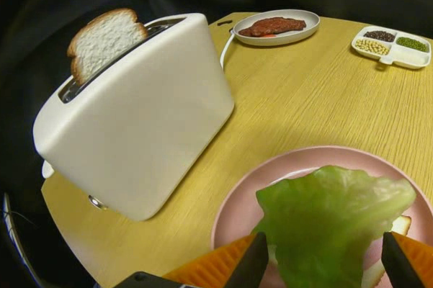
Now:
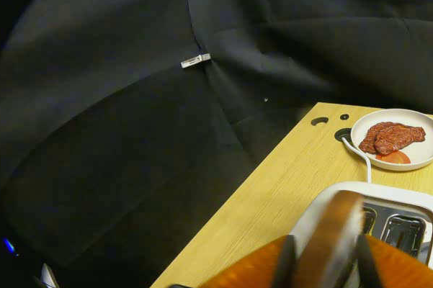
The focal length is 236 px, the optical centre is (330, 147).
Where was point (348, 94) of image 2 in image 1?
[260, 5]
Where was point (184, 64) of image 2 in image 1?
out of view
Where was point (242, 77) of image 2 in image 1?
[177, 0]
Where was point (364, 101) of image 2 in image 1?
[272, 11]
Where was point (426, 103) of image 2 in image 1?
[325, 10]
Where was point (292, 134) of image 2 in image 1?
hidden
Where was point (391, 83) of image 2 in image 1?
out of view
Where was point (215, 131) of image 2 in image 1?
hidden
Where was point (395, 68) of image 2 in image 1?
out of view
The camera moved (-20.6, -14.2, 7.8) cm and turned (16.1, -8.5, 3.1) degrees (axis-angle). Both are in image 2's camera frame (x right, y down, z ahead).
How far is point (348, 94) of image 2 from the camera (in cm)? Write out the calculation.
Match in image 1: (260, 5)
Lens distortion: too large to triangulate
Depth ≈ 69.4 cm
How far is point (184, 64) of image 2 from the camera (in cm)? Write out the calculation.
Match in image 1: out of view, so can't triangulate
Depth ≈ 58.9 cm
